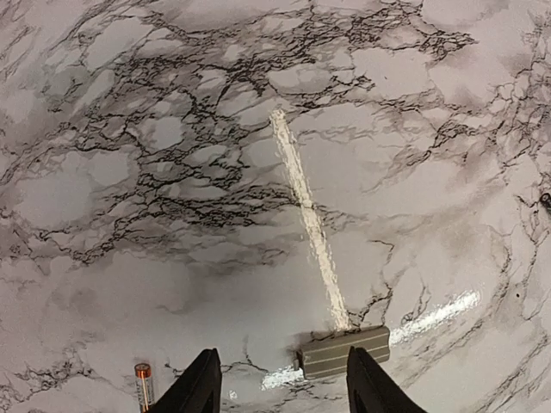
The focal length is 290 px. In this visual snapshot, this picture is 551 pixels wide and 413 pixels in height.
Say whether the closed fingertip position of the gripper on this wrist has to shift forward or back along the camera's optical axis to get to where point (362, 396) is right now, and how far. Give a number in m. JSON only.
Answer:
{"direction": "back", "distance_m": 0.022}

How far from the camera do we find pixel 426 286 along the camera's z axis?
0.164m

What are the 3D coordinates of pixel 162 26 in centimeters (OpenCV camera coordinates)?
(-8.7, -13.7, 17.1)

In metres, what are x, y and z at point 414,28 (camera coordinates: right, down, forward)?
(0.102, -0.141, 0.176)

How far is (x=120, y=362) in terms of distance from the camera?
0.509 feet

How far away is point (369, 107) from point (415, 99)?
0.036 metres

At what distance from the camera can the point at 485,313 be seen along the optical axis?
0.535ft

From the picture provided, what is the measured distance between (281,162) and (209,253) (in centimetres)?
6.7

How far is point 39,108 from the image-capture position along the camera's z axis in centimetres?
16.5

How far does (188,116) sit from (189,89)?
0.019m

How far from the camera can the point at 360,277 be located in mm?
163

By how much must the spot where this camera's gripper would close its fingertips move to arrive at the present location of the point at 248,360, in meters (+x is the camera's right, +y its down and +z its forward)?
(-0.020, 0.035, 0.065)

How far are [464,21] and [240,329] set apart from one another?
11.71 inches

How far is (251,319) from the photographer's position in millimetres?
160

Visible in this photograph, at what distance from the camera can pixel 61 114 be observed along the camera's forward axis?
16.5cm

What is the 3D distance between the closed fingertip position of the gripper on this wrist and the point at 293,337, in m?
0.070

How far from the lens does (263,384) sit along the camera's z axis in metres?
0.157

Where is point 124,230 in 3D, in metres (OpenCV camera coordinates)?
(-0.096, 0.011, 0.161)

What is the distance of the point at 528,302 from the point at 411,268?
0.121m

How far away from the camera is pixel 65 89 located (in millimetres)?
167

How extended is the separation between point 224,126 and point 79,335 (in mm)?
173

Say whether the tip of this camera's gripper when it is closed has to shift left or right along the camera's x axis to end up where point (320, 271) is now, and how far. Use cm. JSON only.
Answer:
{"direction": "right", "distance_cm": 2.2}
